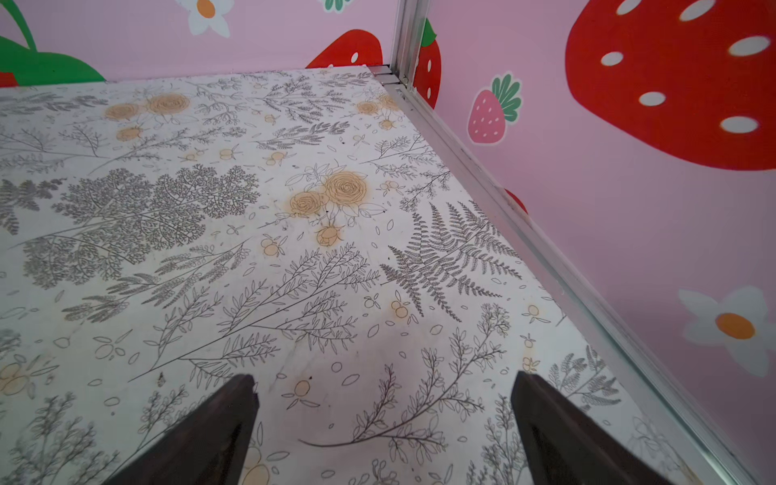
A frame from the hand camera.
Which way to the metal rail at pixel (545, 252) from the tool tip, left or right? Right
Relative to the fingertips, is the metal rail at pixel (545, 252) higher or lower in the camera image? Higher
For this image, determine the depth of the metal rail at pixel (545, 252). 27.1 centimeters
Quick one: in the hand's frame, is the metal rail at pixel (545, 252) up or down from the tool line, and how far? Down: 4.4 centimeters
